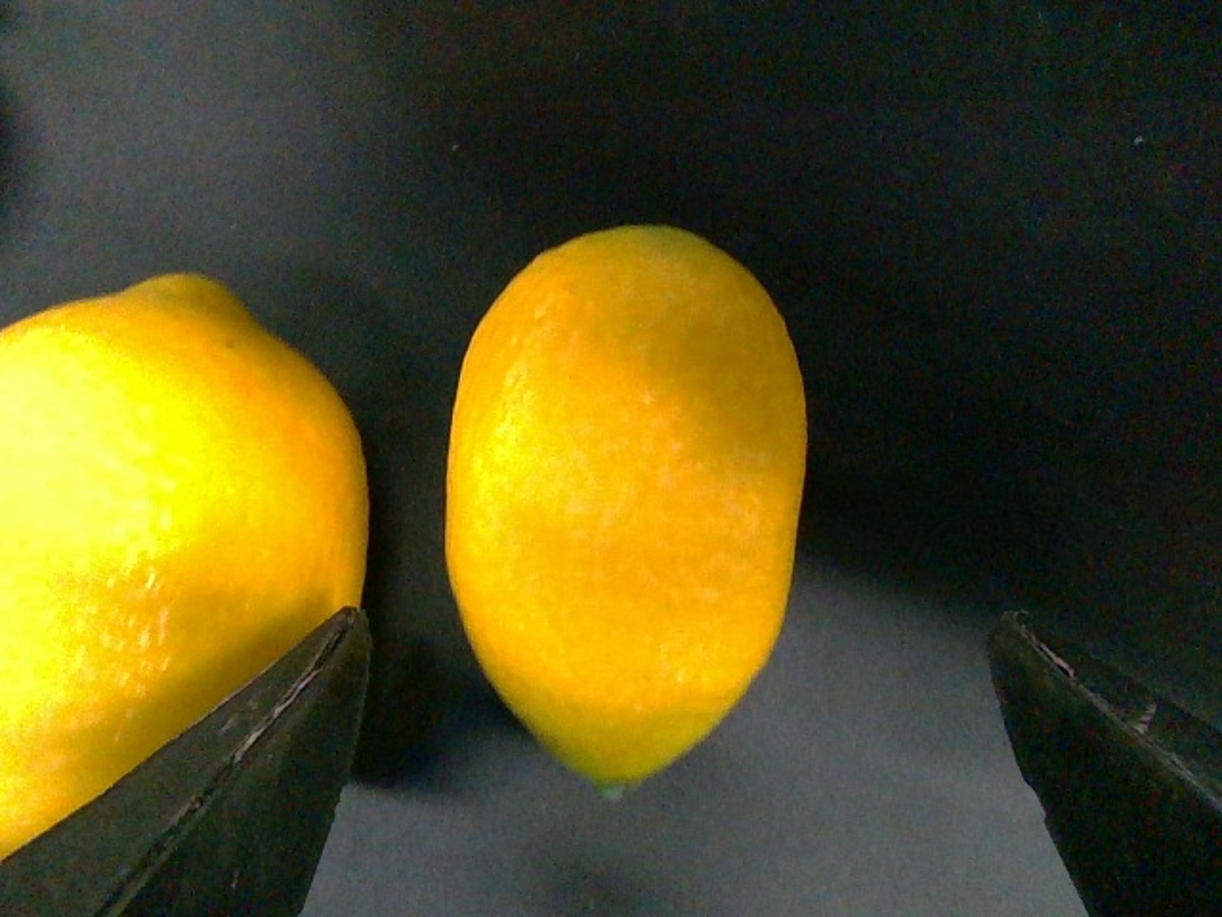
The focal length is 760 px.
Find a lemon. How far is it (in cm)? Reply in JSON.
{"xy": [627, 497], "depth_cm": 9.4}
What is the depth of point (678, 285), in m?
0.10
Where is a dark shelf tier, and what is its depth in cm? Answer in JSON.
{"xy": [955, 230], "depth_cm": 14.5}
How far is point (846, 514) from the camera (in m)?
0.14
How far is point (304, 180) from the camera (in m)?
0.15
